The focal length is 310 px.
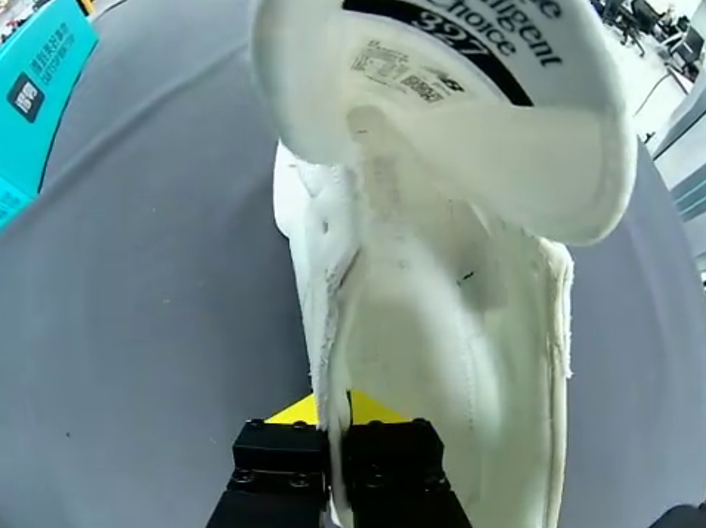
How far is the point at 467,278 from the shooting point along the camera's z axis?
14.8 cm

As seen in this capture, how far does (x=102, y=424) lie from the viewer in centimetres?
13.9

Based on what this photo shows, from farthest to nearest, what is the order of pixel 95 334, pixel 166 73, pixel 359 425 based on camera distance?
pixel 166 73, pixel 95 334, pixel 359 425

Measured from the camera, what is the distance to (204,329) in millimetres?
162

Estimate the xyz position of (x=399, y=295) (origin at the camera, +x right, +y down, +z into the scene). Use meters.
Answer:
(0.021, 0.015, 0.142)

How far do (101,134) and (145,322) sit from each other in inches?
8.08

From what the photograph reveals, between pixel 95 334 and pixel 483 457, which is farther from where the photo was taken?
pixel 95 334

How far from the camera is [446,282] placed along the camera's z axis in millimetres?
147

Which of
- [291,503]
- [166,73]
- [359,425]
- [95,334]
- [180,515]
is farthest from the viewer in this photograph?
[166,73]

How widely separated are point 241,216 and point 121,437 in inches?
6.71

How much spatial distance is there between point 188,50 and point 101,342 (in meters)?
0.298

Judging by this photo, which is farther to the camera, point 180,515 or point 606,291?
point 606,291

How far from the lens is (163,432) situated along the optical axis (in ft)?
0.466

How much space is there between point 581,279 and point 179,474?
29.0 cm

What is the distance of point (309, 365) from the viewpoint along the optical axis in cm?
15.8

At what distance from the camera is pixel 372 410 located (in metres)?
0.099

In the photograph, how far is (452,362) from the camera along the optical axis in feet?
0.468

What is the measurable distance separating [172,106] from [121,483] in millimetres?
302

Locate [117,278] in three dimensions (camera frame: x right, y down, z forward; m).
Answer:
(-0.161, 0.009, 0.169)

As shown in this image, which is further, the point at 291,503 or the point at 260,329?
the point at 260,329

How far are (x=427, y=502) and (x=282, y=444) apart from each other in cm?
4.1

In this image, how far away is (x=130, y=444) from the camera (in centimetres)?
13.7

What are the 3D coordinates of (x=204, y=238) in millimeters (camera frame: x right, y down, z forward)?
(-92, -16, 178)
